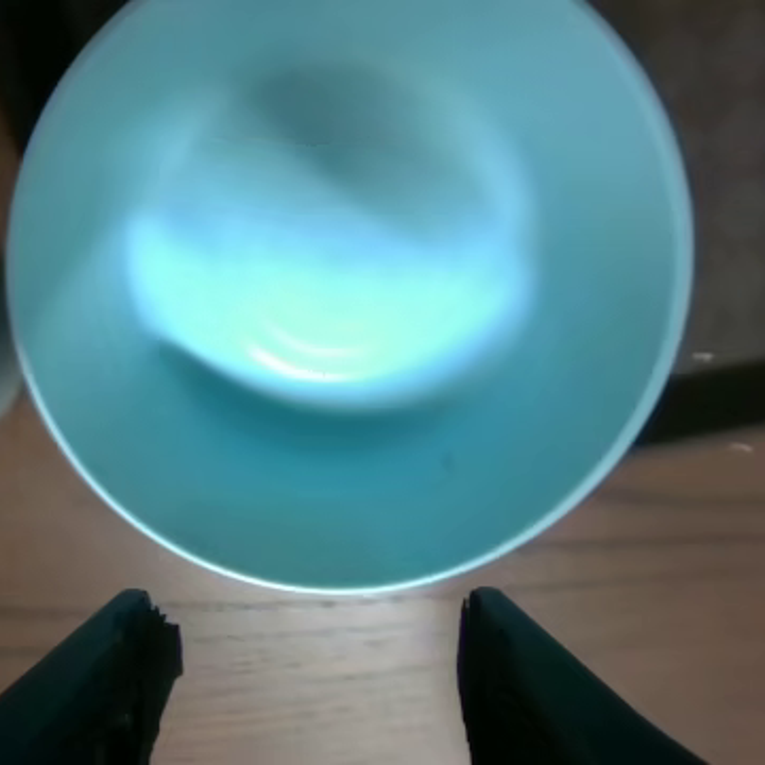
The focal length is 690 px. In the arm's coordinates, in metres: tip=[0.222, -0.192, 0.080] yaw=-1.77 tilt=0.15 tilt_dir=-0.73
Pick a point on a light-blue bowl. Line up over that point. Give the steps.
Light-blue bowl: at (353, 489)
Going straight down, the gripper lands at: (273, 412)
Gap right in the picture ≈ 0.019 m
Gap up in the picture ≈ -0.015 m
Picture right, in the arm's axes = (cos(yaw), sin(yaw)) = (cos(-1.77), sin(-1.77)) = (-0.198, -0.980)
Picture up, in the arm's axes = (-sin(yaw), cos(yaw)) = (0.980, -0.198)
Move = gap right × picture right + gap up × picture up = 0.019 × (-0.198, -0.980) + (-0.015) × (0.980, -0.198) = (-0.018, -0.016) m
New position = tip + move = (0.222, -0.192) + (-0.018, -0.016) = (0.204, -0.208) m
Length of the move = √((-0.018)² + (-0.016)²) = 0.024 m
Lined up before the move (within 0.02 m)? 0.024 ≥ 0.02, so no
